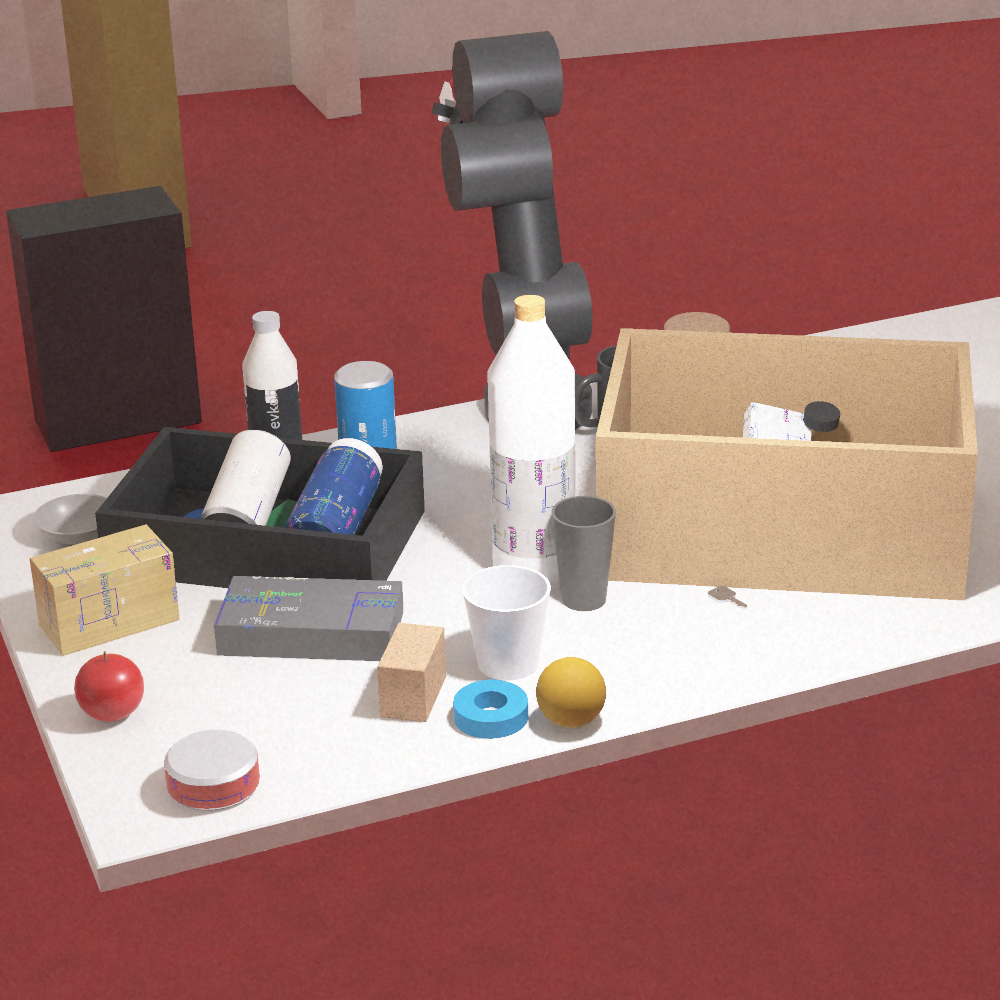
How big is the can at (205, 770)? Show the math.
Real span ≈ 8.4 cm
Edges: (165, 774), (258, 765)
Apparent span = √((258 - 165)² + (774 - 765)²) = 93 px
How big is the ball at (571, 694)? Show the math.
Real span ≈ 6.5 cm
Edges: (571, 657), (571, 727)
Apparent span = 727 - 657 = 70 px
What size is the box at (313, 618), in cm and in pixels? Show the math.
Real span ≈ 18.2 cm
Edges: (218, 615), (400, 621)
Apparent span = √((400 - 218)² + (621 - 615)²) = 182 px
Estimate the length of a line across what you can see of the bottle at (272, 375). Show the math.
Real span ≈ 6.0 cm
Edges: (243, 378), (297, 374)
Apparent span = √((297 - 243)² + (378 - 374)²) = 54 px
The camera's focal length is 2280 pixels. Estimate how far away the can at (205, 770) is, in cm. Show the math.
Distance from the camera = focal length · real span / apparent span = 2280 · 8.4 / 93 = 205.9 cm
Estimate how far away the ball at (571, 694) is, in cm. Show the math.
Distance from the camera = focal length · real span / apparent span = 2280 · 6.5 / 70 = 211.7 cm
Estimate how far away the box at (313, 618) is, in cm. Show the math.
Distance from the camera = focal length · real span / apparent span = 2280 · 18.2 / 182 = 228.0 cm
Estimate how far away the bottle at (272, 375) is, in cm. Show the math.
Distance from the camera = focal length · real span / apparent span = 2280 · 6.0 / 54 = 253.3 cm
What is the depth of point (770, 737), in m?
3.203
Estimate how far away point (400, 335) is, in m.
4.386
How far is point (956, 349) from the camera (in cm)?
247.8
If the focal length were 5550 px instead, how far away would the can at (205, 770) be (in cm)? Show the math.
Distance from the camera = focal length · real span / apparent span = 5550 · 8.4 / 93 = 501.3 cm
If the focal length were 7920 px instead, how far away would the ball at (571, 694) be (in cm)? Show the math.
Distance from the camera = focal length · real span / apparent span = 7920 · 6.5 / 70 = 735.4 cm
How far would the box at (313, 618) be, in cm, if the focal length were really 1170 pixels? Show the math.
Distance from the camera = focal length · real span / apparent span = 1170 · 18.2 / 182 = 117.0 cm
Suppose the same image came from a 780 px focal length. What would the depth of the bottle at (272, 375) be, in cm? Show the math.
Distance from the camera = focal length · real span / apparent span = 780 · 6.0 / 54 = 86.7 cm
